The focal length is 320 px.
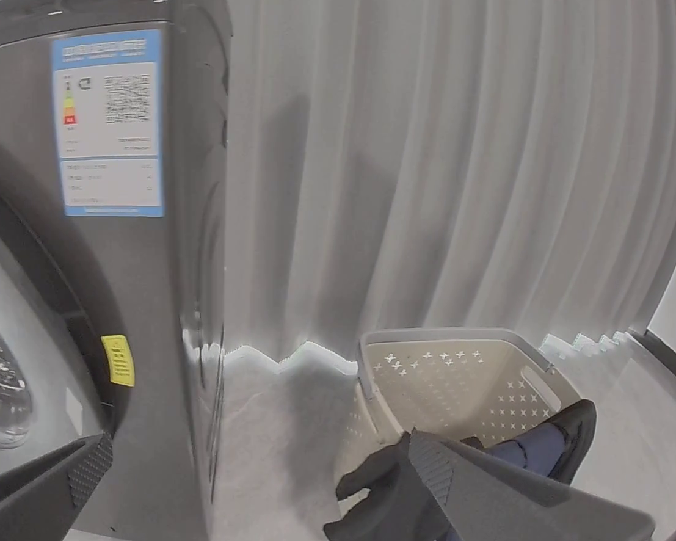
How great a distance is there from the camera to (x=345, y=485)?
0.40 m

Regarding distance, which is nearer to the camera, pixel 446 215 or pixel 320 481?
pixel 320 481

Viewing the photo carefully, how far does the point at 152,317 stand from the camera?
0.649 ft

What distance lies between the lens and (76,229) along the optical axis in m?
0.16

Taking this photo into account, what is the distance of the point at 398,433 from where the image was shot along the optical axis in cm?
36.4

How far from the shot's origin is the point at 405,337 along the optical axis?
1.899 ft

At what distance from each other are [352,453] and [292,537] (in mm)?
214

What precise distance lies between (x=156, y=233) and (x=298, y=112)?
57.3 centimetres

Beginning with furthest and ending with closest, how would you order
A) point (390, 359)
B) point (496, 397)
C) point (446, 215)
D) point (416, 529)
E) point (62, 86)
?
point (446, 215), point (496, 397), point (390, 359), point (416, 529), point (62, 86)

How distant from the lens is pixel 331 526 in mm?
388

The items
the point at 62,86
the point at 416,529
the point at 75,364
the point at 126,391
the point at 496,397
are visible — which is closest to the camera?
the point at 62,86

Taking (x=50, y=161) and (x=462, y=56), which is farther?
(x=462, y=56)

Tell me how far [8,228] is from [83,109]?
0.09 m

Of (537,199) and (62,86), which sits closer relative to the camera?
(62,86)

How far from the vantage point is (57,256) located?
16.0 cm

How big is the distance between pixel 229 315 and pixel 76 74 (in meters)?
0.78

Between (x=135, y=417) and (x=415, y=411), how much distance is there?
1.973 feet

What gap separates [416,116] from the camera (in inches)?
27.64

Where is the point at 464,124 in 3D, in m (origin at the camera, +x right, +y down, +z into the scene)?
(0.327, -0.356, 0.758)

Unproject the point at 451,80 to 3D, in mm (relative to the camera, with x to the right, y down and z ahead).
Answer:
(304, -468, 736)

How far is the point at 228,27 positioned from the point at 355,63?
0.41 m

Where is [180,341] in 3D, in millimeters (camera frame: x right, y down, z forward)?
(-116, 54, 214)

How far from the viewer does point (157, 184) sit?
16.2cm
